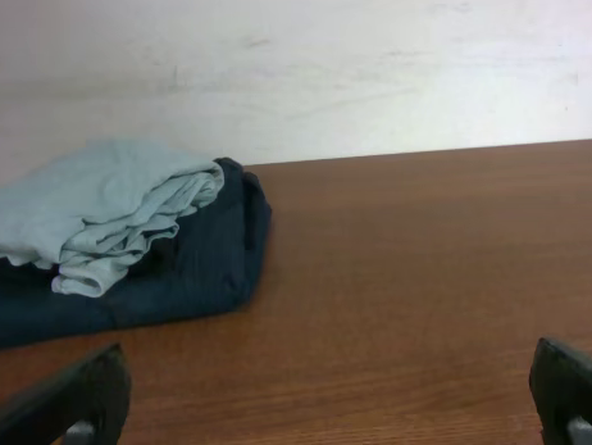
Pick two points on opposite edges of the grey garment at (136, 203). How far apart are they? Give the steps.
True span: about 20.5 cm
Edge pixels: (3, 257), (221, 169)
Span in the image = sqrt((221 - 3)^2 + (257 - 169)^2) = 235 px
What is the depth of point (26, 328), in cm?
31.4
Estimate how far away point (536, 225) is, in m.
0.444
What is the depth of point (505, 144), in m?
0.637
